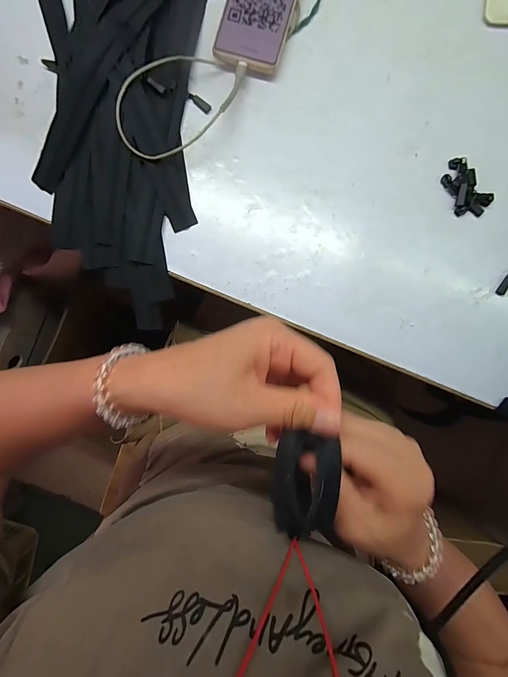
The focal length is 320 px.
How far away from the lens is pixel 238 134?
0.381 m

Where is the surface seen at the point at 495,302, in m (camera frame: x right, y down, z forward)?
(0.269, -0.040, 0.360)

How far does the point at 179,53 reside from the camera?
0.374m

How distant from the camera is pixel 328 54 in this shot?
1.241ft

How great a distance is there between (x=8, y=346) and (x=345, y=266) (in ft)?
2.485

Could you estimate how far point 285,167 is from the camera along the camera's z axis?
0.376m

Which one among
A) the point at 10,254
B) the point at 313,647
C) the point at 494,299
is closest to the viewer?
the point at 313,647

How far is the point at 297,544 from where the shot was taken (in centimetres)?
24.5

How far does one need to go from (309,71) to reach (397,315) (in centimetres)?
30.3

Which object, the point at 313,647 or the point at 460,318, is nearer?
the point at 313,647

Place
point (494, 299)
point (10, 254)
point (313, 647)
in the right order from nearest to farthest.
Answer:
point (313, 647), point (494, 299), point (10, 254)

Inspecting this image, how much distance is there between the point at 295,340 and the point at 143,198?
28.6cm

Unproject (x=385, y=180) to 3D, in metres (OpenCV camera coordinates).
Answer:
(0.150, -0.181, 0.370)

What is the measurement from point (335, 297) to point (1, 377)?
32.1 cm

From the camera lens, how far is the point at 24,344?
76.8cm

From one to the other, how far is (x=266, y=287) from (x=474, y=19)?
377 mm

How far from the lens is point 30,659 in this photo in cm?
14.8

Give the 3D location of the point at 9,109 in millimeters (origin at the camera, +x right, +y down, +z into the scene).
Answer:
(-298, -279, 395)

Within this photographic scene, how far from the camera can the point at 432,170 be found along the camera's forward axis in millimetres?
367

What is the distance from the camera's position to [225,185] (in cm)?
38.2

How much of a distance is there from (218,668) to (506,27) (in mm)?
627

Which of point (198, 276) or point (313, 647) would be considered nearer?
point (313, 647)
